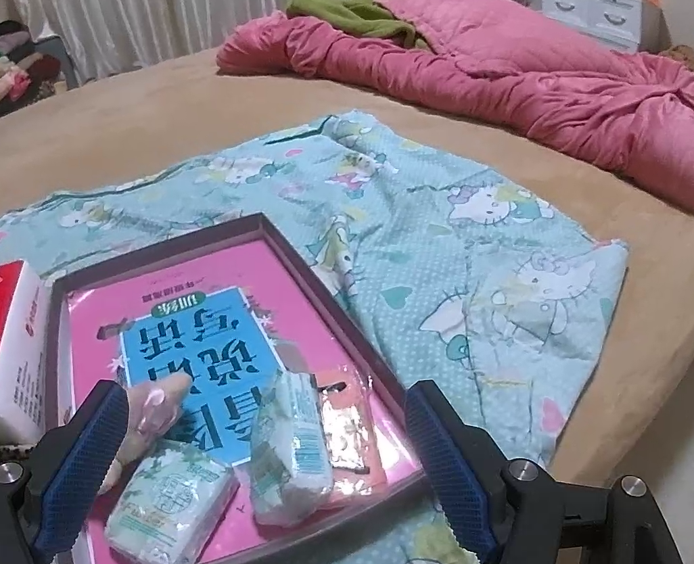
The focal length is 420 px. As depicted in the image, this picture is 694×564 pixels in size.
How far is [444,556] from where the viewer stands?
0.197 meters

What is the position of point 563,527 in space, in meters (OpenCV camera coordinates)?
(0.047, 0.049, 0.066)

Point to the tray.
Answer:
(287,308)

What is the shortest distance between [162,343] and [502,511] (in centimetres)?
30.5

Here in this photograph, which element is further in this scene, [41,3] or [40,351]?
[41,3]

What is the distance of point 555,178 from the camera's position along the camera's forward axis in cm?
51.2

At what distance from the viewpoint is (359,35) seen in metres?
0.914

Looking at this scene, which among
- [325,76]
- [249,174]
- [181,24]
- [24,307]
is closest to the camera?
[24,307]

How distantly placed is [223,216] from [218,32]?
2709 mm

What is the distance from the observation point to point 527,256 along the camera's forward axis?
1.243ft

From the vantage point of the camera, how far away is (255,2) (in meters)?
2.475

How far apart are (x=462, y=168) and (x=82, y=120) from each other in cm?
99.5

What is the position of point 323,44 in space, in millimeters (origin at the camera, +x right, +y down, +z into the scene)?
(-36, -572, 894)

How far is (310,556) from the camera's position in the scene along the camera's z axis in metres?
0.196

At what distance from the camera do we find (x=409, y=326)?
0.326 meters

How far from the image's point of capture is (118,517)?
175 millimetres

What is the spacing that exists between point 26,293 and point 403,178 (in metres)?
0.428

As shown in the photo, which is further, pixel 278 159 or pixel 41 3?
pixel 41 3
